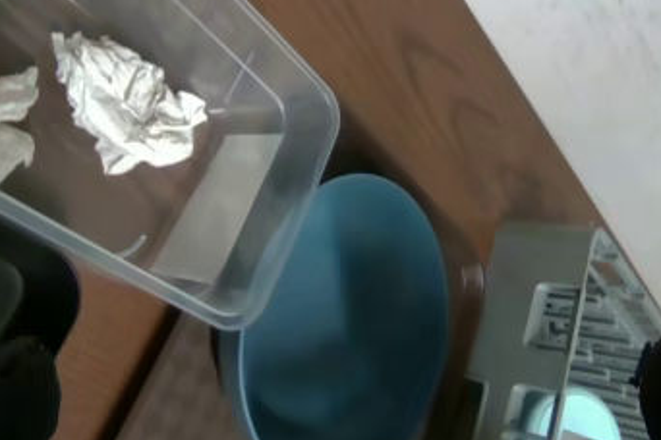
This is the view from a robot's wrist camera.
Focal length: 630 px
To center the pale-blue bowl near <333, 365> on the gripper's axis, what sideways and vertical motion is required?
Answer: Left by 0.9 centimeters, down by 27.1 centimeters.
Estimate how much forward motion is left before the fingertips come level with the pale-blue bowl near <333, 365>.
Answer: 26.9 centimeters.
